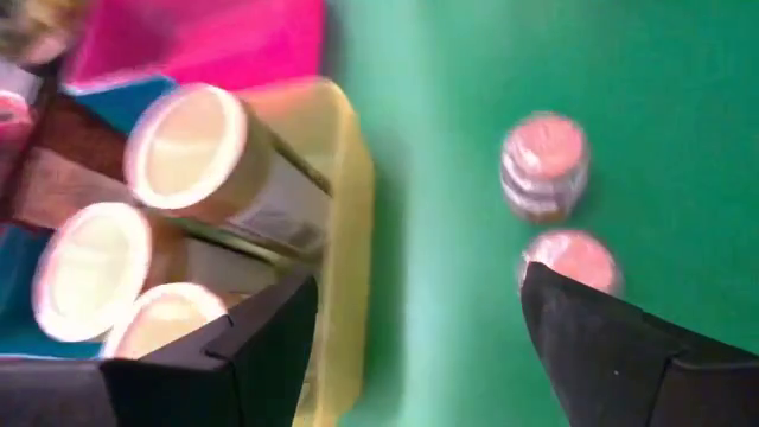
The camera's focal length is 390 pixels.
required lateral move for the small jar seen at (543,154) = right
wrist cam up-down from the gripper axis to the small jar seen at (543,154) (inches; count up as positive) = 0.7
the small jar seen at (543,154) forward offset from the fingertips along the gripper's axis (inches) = 4.2
